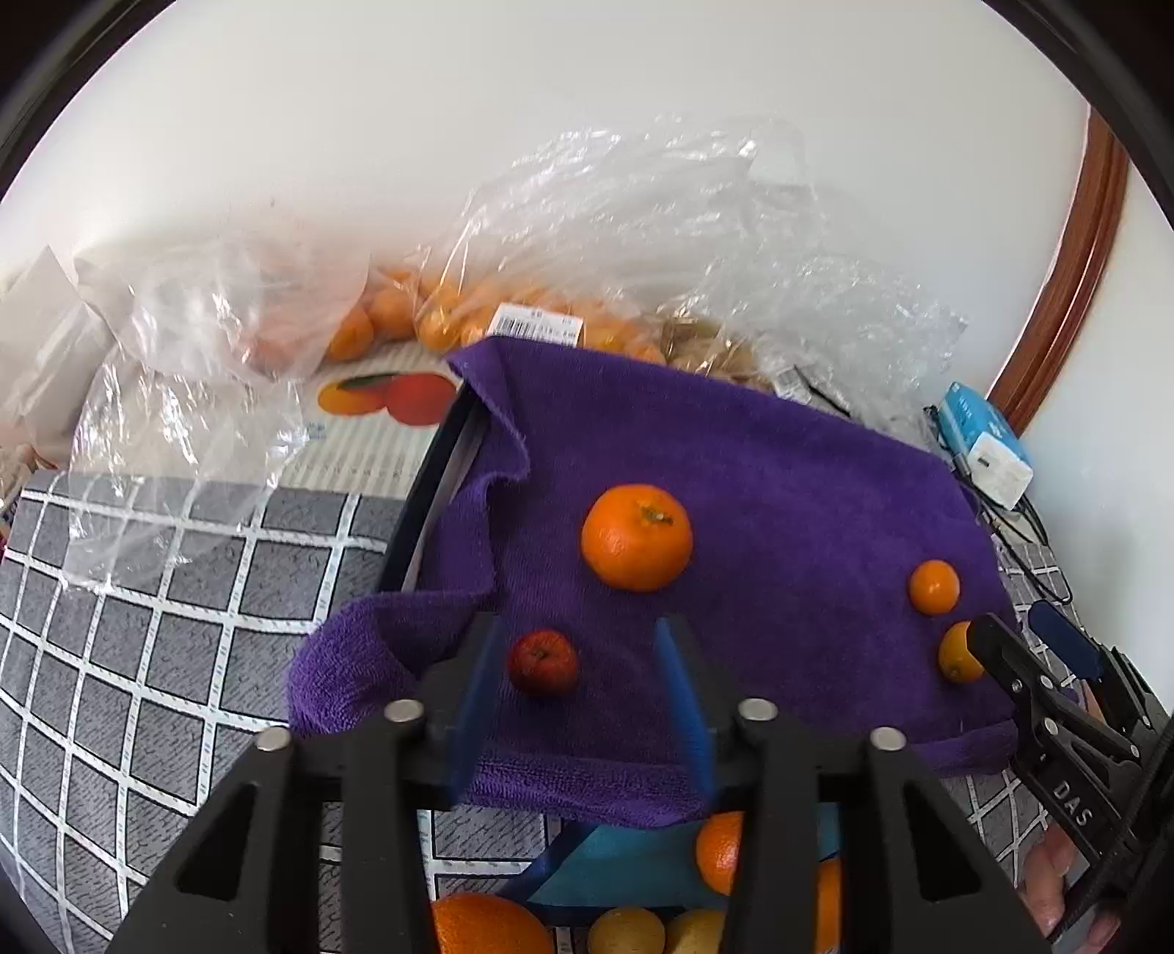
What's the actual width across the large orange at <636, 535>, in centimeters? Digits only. 4
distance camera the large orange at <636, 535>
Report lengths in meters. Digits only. 0.16
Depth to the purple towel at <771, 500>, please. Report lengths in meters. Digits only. 0.23
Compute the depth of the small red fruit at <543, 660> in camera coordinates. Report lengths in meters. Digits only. 0.13
